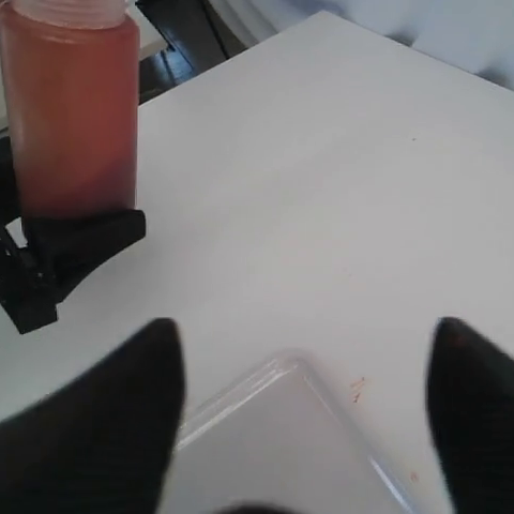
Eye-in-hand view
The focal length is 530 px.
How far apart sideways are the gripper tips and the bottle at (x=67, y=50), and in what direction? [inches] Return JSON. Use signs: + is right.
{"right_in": -3.5}
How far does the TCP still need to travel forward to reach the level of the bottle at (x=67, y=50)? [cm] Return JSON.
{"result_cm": 12.0}
